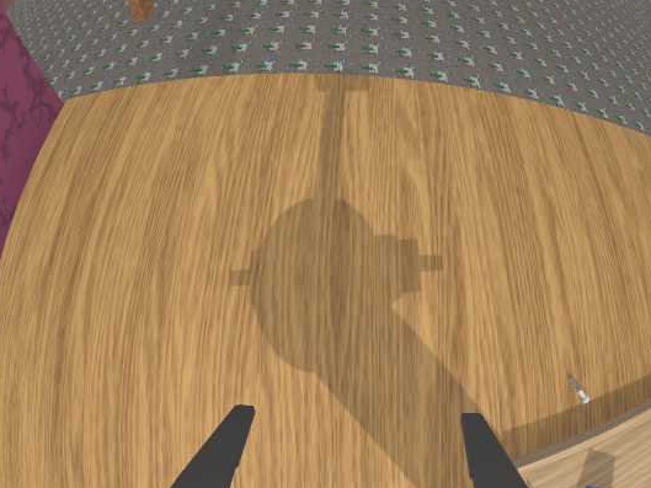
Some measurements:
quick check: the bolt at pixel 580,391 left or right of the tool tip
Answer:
right
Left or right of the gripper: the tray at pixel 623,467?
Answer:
right
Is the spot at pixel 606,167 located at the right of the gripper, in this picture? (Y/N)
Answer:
Y
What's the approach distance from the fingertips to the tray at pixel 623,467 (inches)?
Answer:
about 0.8in
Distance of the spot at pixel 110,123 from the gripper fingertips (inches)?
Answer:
about 13.0in
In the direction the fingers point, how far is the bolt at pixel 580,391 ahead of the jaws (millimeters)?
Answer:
about 65mm
